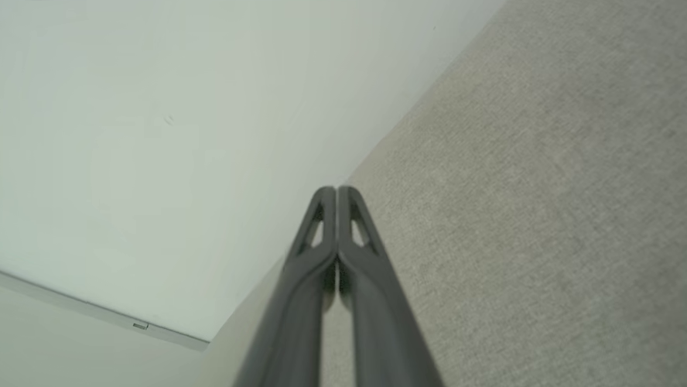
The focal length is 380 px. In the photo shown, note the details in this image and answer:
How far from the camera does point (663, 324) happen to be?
0.140m

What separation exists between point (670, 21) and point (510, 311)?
0.556ft

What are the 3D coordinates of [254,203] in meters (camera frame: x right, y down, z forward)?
(-0.168, 0.020, 0.716)

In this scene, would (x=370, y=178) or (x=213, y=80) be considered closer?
(x=370, y=178)

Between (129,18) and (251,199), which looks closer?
(129,18)

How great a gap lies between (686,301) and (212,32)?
1.818 ft

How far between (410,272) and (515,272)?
85mm

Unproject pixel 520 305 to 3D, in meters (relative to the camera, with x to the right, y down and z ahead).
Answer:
(0.087, 0.055, 0.189)

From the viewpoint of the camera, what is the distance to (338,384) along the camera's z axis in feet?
0.947

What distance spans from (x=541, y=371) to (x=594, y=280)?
0.046 meters

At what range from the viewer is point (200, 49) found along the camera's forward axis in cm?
52.6

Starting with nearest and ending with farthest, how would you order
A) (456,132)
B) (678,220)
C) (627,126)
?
(678,220), (627,126), (456,132)

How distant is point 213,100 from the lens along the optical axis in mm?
572

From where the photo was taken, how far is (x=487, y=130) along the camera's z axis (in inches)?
10.70

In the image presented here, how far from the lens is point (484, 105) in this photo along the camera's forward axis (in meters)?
0.290

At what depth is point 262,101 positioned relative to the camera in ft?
1.910

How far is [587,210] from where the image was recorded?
7.16 inches

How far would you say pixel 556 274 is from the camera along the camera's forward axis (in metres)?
0.181

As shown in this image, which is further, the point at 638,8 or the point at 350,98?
the point at 350,98

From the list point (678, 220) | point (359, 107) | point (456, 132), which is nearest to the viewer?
point (678, 220)

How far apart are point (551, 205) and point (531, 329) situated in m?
0.064

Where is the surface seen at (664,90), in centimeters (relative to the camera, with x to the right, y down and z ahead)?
(15.2, -4.9, 17.6)

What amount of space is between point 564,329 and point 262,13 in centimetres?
49.7
